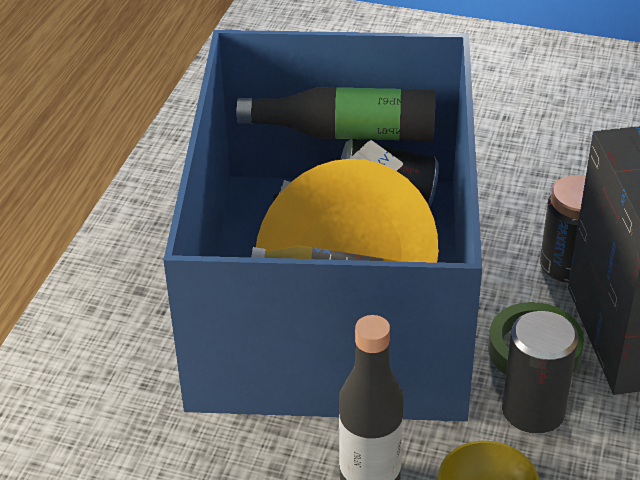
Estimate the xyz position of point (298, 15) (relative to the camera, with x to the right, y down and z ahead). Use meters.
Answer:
(-0.033, -0.341, 1.923)

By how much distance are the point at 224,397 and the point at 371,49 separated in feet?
1.486

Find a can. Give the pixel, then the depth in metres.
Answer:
(539,371), 1.244 metres

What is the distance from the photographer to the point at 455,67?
1.500 meters

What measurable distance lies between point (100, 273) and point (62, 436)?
24.7 cm

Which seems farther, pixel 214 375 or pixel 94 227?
pixel 94 227

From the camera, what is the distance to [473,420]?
1.327 meters

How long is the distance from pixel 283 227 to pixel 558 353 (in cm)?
33.4

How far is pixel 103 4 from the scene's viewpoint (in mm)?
3440

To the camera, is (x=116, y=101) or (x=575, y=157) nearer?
(x=575, y=157)

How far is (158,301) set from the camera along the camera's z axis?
1.467 meters

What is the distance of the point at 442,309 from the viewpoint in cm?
121.8

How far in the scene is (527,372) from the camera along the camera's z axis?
1252mm

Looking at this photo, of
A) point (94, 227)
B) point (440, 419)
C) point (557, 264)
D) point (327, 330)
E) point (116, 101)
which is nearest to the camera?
point (327, 330)

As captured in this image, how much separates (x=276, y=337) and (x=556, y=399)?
0.290 meters

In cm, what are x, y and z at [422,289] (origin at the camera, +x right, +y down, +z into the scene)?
(9.7, 4.7, 120.2)

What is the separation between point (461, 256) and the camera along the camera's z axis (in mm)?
1396

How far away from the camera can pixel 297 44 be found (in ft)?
4.892
